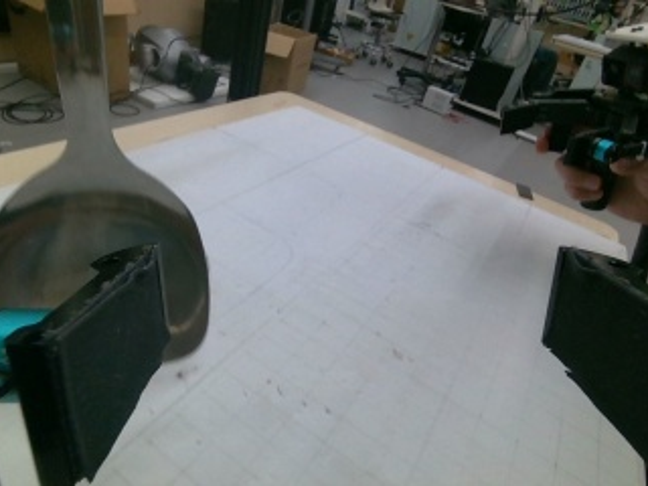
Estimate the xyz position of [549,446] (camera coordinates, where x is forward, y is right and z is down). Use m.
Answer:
(0.278, 0.142, 0.128)

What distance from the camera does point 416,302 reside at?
36.5 cm

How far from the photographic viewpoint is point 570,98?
427mm

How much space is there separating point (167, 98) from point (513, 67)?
250.0 cm

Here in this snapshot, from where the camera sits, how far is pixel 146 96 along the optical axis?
7.245 feet

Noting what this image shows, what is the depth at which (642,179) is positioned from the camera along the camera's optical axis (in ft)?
1.355

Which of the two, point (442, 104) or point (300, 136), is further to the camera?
point (442, 104)

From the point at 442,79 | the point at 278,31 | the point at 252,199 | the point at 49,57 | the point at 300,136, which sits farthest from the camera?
the point at 442,79

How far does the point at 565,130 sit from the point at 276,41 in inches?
92.96

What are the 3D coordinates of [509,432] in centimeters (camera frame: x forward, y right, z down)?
(28.0, 11.7, 12.0)

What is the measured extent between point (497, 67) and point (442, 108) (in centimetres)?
51.5

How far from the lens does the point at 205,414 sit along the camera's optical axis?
0.786 ft

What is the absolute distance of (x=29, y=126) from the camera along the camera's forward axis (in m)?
1.734

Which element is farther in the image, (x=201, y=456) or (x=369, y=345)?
(x=369, y=345)

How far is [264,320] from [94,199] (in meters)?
0.154

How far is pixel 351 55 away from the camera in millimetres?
3714

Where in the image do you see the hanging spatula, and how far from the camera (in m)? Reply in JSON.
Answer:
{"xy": [90, 233], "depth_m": 0.186}

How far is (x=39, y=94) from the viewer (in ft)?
6.567
